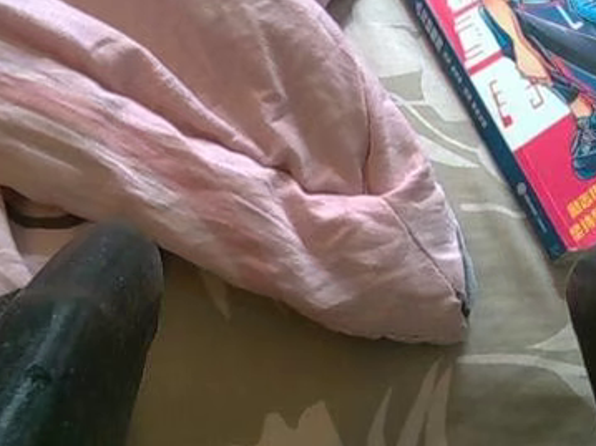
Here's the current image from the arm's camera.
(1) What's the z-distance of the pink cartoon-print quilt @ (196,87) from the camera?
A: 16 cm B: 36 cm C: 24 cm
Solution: C
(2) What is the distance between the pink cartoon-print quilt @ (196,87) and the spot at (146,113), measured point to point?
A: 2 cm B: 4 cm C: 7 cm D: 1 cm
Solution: A
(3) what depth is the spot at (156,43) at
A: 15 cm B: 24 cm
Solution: B
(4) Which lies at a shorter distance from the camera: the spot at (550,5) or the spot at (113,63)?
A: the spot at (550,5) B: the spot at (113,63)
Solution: B
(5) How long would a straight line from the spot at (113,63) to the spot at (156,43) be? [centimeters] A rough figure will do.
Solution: 2 cm.
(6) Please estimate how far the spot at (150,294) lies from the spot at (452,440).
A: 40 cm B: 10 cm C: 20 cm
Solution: C
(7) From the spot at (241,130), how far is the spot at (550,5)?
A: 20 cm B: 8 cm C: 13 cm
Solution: A
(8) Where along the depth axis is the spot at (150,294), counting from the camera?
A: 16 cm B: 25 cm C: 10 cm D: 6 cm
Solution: C
